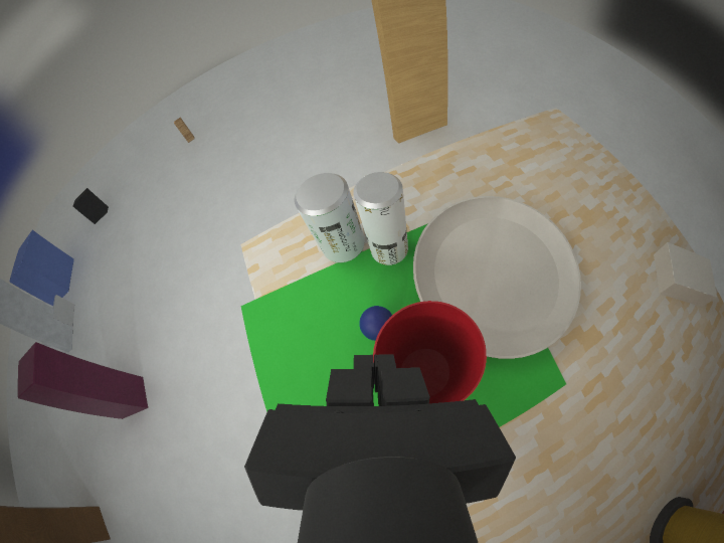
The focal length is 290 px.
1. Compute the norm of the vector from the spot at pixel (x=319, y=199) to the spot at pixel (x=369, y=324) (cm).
15.3
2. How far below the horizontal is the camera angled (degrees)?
62
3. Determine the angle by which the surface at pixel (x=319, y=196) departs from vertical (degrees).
90
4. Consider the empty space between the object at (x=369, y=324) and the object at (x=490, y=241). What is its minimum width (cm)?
3.8
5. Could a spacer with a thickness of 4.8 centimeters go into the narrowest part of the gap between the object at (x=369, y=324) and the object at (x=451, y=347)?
No
